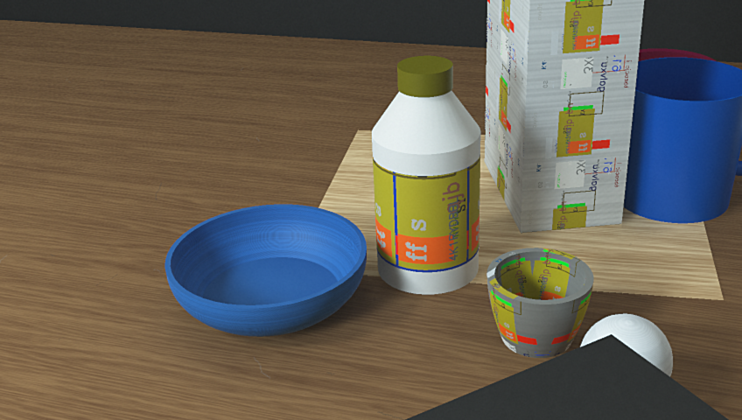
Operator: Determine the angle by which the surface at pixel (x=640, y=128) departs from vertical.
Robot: roughly 2°
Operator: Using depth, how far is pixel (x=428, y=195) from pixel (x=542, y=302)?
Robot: roughly 9.0 centimeters
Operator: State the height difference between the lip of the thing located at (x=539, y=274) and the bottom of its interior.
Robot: roughly 3.2 centimeters
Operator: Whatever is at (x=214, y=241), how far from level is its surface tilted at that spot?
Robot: roughly 68°
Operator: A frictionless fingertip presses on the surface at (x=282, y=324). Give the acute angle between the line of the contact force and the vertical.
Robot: roughly 69°
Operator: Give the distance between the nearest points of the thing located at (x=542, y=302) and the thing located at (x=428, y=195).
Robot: roughly 3.4 centimeters
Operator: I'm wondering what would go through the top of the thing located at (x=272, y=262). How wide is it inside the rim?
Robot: roughly 10.7 centimeters
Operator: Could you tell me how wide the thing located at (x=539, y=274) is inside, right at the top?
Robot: roughly 4.6 centimeters
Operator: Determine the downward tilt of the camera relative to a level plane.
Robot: roughly 28°
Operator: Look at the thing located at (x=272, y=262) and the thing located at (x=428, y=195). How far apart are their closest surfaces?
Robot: roughly 1.0 centimeters
